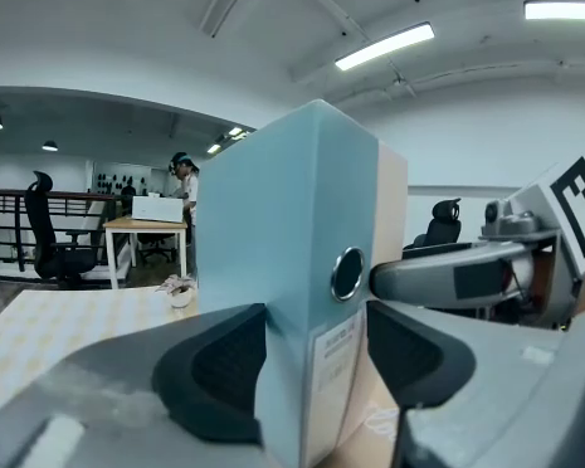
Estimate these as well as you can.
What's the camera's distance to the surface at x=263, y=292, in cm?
about 11.5 centimetres
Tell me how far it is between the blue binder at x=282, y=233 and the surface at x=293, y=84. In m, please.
about 3.637 metres
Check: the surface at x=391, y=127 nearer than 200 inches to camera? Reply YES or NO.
YES
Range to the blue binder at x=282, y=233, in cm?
about 8.9 centimetres
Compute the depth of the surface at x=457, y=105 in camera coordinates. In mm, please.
about 1721 millimetres
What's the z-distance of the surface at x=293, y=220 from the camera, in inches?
about 3.3 inches
